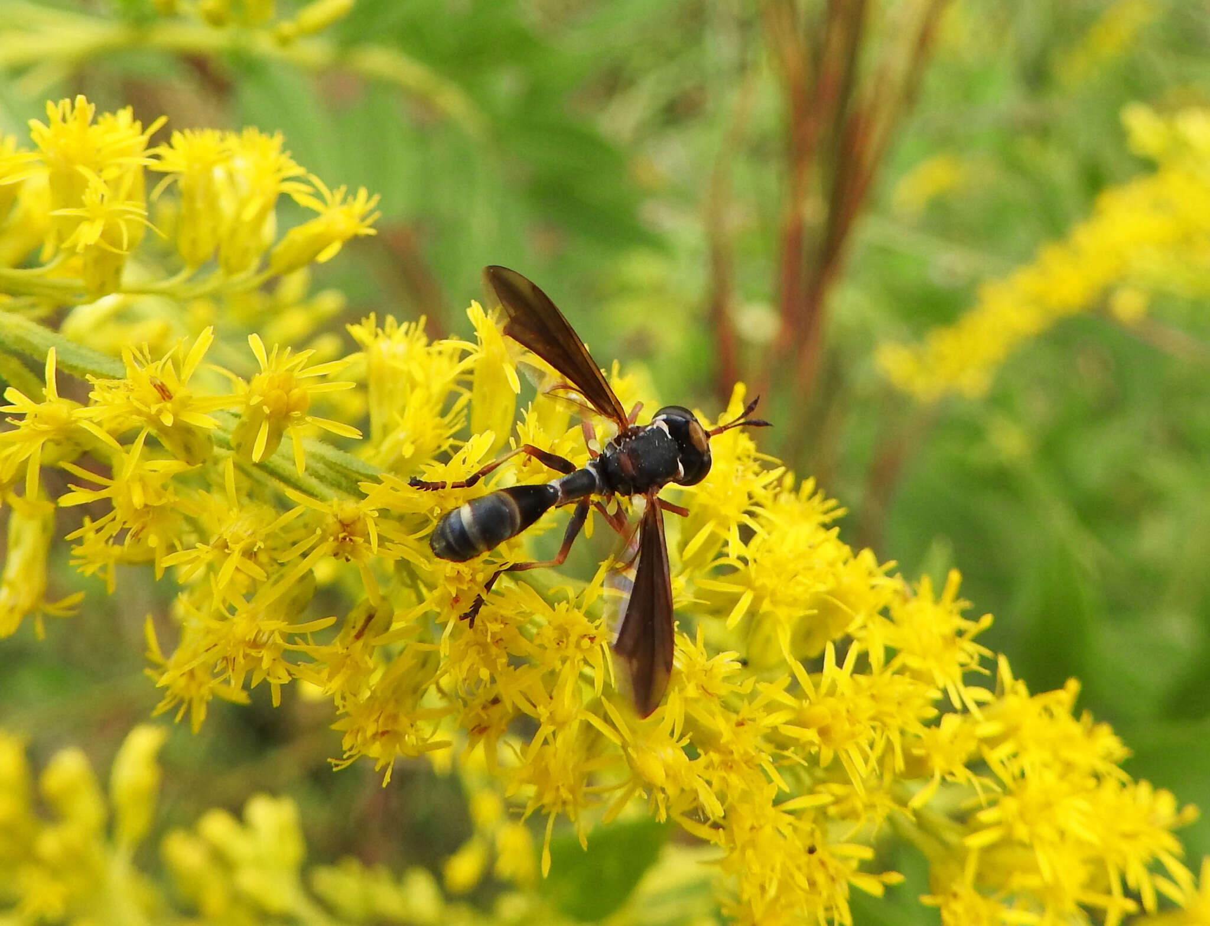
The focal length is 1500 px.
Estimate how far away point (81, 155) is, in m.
0.051
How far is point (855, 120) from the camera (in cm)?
7.4
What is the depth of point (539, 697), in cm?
4.7
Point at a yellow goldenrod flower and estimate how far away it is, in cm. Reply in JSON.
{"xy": [94, 169], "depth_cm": 5.1}
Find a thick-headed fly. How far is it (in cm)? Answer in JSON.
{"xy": [589, 484], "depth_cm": 5.7}
